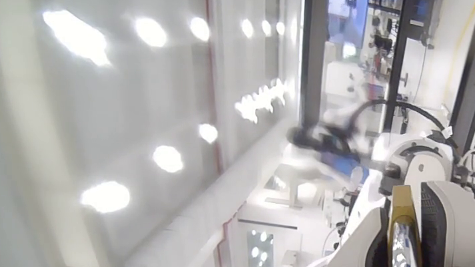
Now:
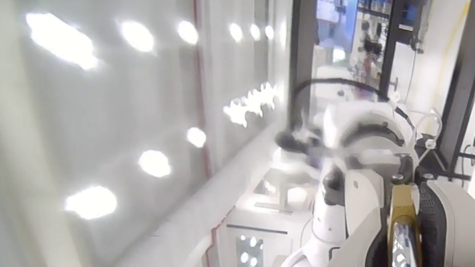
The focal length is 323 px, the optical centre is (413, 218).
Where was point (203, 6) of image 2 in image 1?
[215, 3]
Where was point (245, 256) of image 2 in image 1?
[256, 251]
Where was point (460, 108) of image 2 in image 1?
[471, 105]
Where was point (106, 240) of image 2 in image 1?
[121, 233]
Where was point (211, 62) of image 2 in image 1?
[223, 59]
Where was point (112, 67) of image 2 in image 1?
[126, 63]
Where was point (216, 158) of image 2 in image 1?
[228, 154]
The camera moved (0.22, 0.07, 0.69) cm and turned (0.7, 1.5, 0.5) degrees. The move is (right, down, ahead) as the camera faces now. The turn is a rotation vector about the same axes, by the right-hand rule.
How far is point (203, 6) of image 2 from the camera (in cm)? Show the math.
Same point in image 1: (215, 3)
Lens distortion: too large to triangulate
Depth ≈ 350.0 cm
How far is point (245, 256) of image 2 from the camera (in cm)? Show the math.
Same point in image 1: (256, 251)
Lens distortion: small
Without the rotation = (256, 251) rotated by (-0.7, -1.5, -0.5) degrees = (246, 257)
Parallax in x = 246 − 245 = 1 px, too small to triangulate
Depth ≈ 506.1 cm
